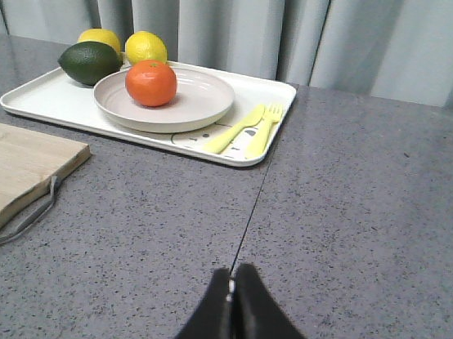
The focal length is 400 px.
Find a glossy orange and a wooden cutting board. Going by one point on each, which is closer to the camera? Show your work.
Glossy orange: pixel (150, 82), depth ~ 55.1 cm
Wooden cutting board: pixel (16, 161), depth ~ 43.2 cm
Compare the depths: 43.2 < 55.1
Closer to the camera: wooden cutting board
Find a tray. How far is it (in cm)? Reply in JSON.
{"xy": [52, 98], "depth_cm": 59.0}
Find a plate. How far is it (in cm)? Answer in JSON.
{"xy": [204, 98], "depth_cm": 63.1}
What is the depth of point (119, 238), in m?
0.372
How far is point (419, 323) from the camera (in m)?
0.322
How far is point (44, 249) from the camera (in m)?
0.356
